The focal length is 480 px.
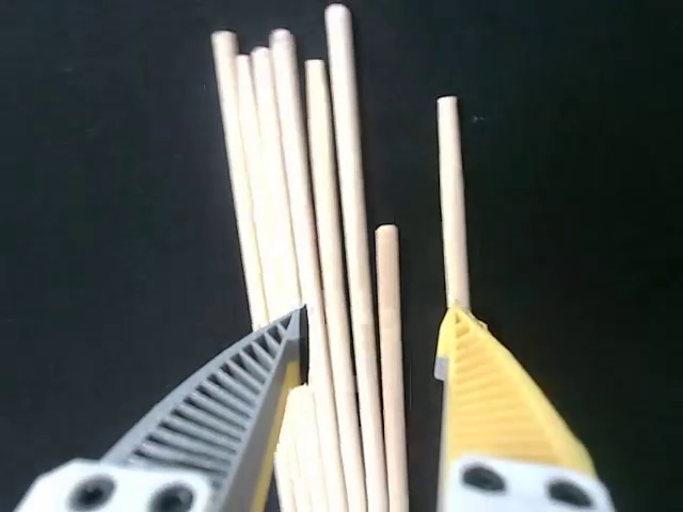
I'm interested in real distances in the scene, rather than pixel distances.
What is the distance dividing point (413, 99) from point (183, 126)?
7.5 cm

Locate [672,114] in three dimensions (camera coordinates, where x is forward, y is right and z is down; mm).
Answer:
(120, 85, -34)

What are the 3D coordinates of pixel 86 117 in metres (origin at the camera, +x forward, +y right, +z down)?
(0.173, -0.086, -0.047)

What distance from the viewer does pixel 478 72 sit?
0.133 metres

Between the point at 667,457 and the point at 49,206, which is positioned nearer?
the point at 667,457

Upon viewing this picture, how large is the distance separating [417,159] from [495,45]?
0.117ft

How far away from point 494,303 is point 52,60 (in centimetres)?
17.3

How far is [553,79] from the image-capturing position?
12.7 centimetres

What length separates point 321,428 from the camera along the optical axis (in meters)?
0.165

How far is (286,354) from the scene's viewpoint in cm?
11.6

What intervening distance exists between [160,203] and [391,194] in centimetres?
7.9

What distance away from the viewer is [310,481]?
17.0 cm

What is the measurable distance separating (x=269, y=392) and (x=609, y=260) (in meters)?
0.095

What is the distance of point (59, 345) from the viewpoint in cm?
19.5

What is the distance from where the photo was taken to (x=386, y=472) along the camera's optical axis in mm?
162

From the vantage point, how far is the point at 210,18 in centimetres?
15.3

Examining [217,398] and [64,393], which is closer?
[217,398]

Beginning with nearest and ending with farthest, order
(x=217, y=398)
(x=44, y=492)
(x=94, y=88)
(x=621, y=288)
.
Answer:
(x=44, y=492), (x=217, y=398), (x=621, y=288), (x=94, y=88)

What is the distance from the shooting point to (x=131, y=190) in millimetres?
172

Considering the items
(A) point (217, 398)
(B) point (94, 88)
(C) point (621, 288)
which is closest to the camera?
(A) point (217, 398)

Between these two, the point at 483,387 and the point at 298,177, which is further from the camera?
the point at 298,177

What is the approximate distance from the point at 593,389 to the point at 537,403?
55 mm

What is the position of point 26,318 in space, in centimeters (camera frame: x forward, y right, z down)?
(19.8, -12.4, 2.8)
